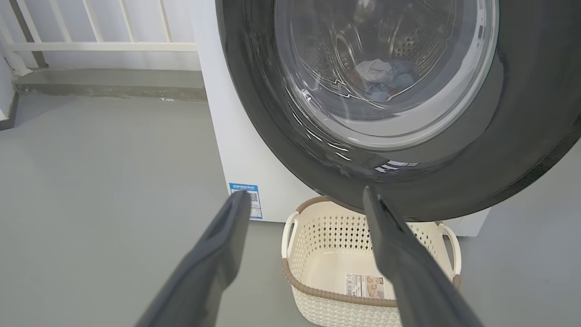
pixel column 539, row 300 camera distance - 516 mm
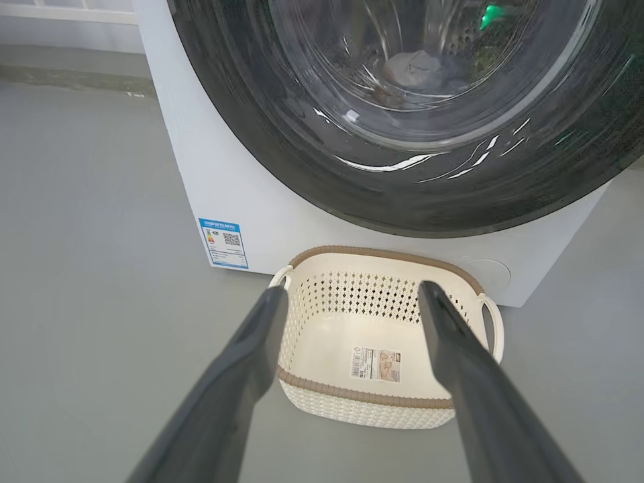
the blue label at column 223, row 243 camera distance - 582 mm
